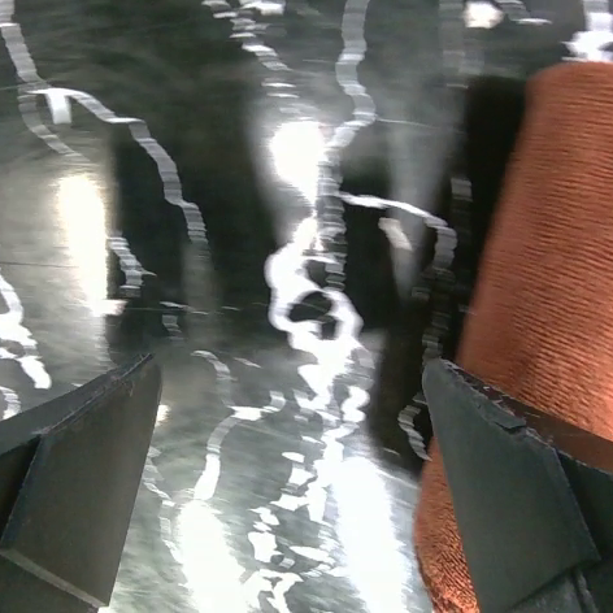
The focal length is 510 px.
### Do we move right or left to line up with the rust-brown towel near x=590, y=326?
right

